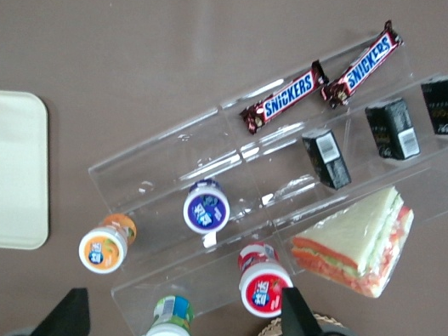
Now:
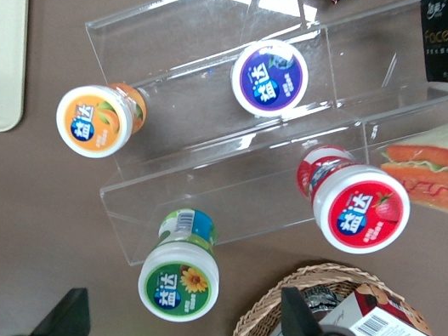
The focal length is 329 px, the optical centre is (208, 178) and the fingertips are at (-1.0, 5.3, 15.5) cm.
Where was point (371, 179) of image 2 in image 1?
[266, 272]
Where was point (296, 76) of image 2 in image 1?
[221, 208]
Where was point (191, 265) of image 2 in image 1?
out of view
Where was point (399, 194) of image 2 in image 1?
[283, 279]
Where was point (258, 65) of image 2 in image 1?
[197, 205]
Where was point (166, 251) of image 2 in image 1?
[156, 330]
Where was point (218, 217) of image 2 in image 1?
[193, 297]
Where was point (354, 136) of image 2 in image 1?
[272, 231]
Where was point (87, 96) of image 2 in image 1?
[96, 237]
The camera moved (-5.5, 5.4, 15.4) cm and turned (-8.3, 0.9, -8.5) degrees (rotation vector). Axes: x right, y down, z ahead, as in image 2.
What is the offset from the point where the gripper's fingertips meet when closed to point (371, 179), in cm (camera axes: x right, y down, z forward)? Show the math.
In image 1: (266, 272)
Lens distortion: small
Corrected for the turn = (266, 272) rotated by (8.3, -0.9, 8.5) degrees = (248, 229)
Parallax in x = 248 − 371 = -123 px
Pixels from centre = 248 − 208 = 40 px
Depth = (focal length × move right − pixels from centre × move ahead) / parallax = (329 × (-5.5) − 40 × 15.4) / (-123) = (-1809.5 − 616) / (-123) = -2425.5 / (-123) = 19.7 cm
Right of the camera = (x − centre x) × depth / focal length = (371 − 208) × 19.7 / 329 = 9.8 cm
Down from the camera = (y − centre y) × depth / focal length = (179 − 178) × 19.7 / 329 = 0.1 cm
Offset = (right, down, depth) − fingertips = (9.8, 0.1, 19.7) − (-1.0, 5.3, 15.5) = (10.8, -5.2, 4.2) cm
Between the fingers? no
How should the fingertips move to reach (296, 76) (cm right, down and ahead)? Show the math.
In image 1: (221, 208)
Lens distortion: small
Corrected for the turn = (221, 208) rotated by (8.3, -0.9, 8.5) degrees = (215, 162)
Parallax in y = 162 − 76 = 86 px
Pixels from centre = 162 − 178 = -16 px
Depth = (focal length × move down − pixels from centre × move ahead) / parallax = (329 × 5.4 − (-16) × 15.4) / 86 = (1776.6 − (-246.4)) / 86 = 2023 / 86 = 23.5 cm
Right of the camera = (x − centre x) × depth / focal length = (296 − 208) × 23.5 / 329 = 6.3 cm
Down from the camera = (y − centre y) × depth / focal length = (76 − 178) × 23.5 / 329 = -7.3 cm
Offset = (right, down, depth) − fingertips = (6.3, -7.3, 23.5) − (-1.0, 5.3, 15.5) = (7.3, -12.6, 8.0) cm
Between the fingers? no
